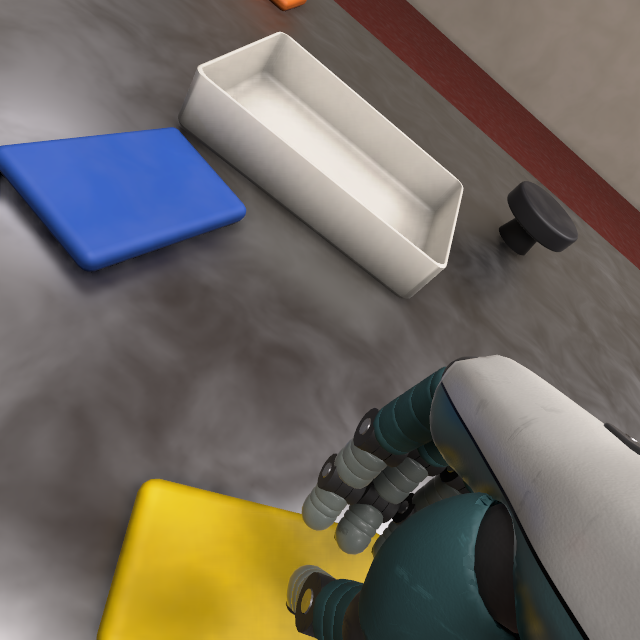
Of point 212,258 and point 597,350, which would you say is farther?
point 597,350

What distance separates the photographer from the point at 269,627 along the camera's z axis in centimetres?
18.2

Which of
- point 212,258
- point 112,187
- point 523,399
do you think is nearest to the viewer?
point 523,399

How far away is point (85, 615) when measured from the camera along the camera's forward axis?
0.166 m

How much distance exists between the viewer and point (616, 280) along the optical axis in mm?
718

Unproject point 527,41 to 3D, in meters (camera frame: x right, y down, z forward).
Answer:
(2.072, -2.781, 4.805)

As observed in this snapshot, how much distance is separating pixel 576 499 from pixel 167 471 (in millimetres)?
173

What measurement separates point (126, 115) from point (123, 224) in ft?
0.379

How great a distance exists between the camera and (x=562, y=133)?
204.66 inches

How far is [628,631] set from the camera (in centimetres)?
6.1

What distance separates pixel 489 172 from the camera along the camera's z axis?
0.674 m

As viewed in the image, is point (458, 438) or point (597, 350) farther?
point (597, 350)

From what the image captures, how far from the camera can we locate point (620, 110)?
193.36 inches

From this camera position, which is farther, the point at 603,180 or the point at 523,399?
the point at 603,180

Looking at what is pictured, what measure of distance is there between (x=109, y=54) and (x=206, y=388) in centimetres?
26.9

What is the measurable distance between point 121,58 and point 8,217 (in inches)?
7.37

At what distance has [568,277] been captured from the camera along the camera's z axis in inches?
24.12

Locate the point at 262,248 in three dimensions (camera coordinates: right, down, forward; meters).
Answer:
(-0.039, -0.048, 0.322)

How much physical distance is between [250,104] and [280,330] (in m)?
0.230

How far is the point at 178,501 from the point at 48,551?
4.6 cm

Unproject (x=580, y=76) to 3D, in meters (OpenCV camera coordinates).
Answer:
(2.622, -2.451, 4.843)

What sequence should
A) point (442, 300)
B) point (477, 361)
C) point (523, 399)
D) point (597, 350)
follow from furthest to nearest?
point (597, 350) > point (442, 300) > point (477, 361) > point (523, 399)

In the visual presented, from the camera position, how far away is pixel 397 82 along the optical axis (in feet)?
2.209
